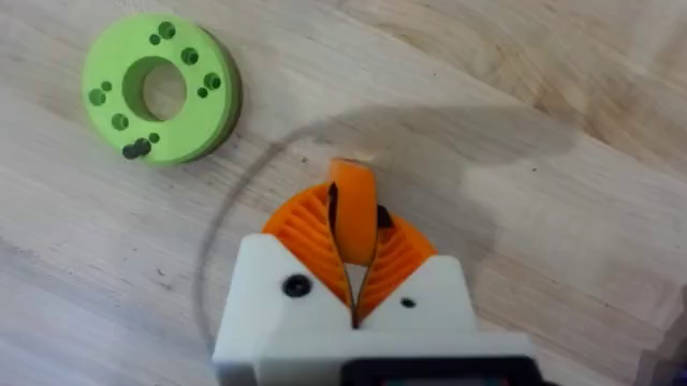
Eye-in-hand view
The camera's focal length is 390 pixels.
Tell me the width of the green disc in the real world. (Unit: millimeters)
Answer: 89 millimetres
